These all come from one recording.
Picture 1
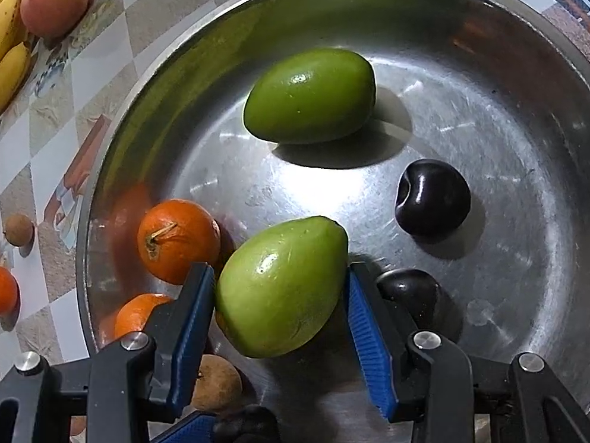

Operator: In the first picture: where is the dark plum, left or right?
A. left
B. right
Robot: B
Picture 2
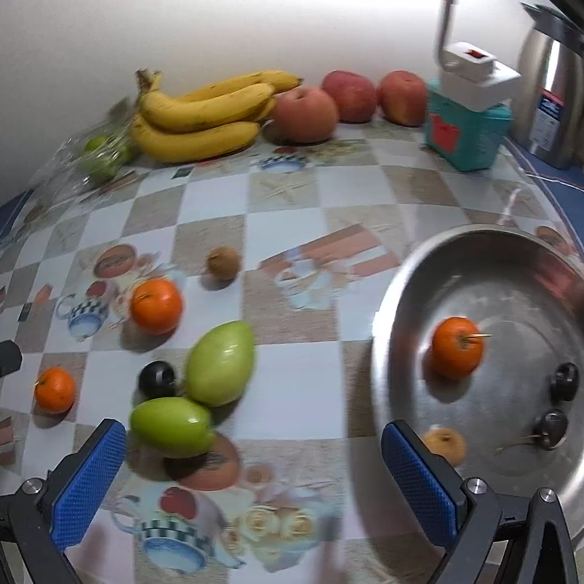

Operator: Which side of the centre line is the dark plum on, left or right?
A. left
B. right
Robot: A
